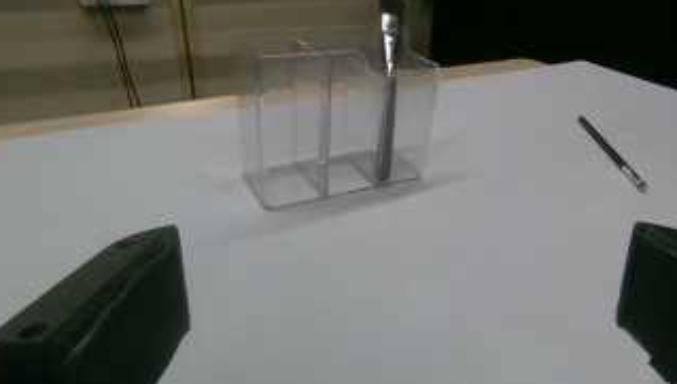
(1) Depth to the spot at pixel <344, 147>, please. Reply in plain English.
Solution: Roughly 30.4 cm from the viewpoint.
(2) Which is the more distant of the thin brush near <614, 153> and the spot at pixel <618, 1>? Reply in plain English.
Solution: I think the spot at pixel <618, 1>.
(3) Depth check: which is nearer the camera, the bigger brush near <389, 85> or the spot at pixel <400, 300>? Reply in plain English.
Solution: The closer one is the spot at pixel <400, 300>.
(4) The organizer near <332, 117> vs the spot at pixel <537, 13>, which is nearer the lens? Reply in plain English.
Solution: That's the organizer near <332, 117>.
